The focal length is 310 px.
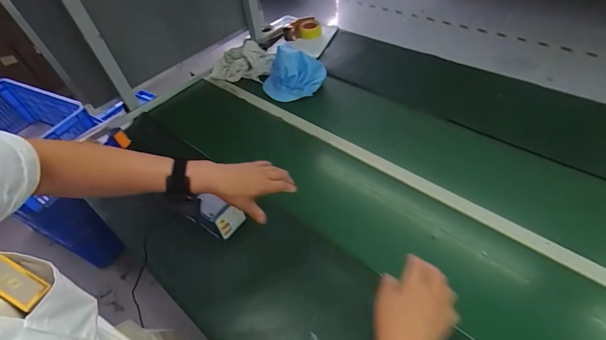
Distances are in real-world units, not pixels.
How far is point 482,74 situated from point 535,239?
0.82 metres

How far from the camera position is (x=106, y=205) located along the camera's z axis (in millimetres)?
807

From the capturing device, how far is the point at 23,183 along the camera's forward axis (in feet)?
1.17

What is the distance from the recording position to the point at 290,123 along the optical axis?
102.4 centimetres

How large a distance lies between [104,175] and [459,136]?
1005 mm

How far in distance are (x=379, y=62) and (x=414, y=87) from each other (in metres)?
0.19

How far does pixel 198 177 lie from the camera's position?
51.0 cm

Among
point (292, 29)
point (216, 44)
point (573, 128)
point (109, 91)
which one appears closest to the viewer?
point (573, 128)

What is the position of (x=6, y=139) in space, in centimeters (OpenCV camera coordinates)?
(-35.1, -3.6, 36.7)

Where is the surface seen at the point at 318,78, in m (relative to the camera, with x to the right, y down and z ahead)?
(0.055, -0.332, 1.121)

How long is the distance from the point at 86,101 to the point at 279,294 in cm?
95.0

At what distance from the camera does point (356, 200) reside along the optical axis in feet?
3.32

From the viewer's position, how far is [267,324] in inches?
23.91

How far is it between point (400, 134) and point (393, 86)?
36.9 centimetres

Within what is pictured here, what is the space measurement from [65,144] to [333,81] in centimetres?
85.2

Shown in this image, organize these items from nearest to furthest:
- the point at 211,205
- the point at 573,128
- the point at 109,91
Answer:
the point at 211,205, the point at 573,128, the point at 109,91

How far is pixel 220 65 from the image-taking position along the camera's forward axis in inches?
48.54

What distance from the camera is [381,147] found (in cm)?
111.4

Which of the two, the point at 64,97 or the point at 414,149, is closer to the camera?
the point at 414,149

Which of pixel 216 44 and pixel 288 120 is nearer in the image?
pixel 288 120

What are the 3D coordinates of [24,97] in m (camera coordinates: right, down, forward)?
(-1.451, -0.379, 1.618)

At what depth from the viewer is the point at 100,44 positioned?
39.58 inches

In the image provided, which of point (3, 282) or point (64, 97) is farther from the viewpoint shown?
point (64, 97)
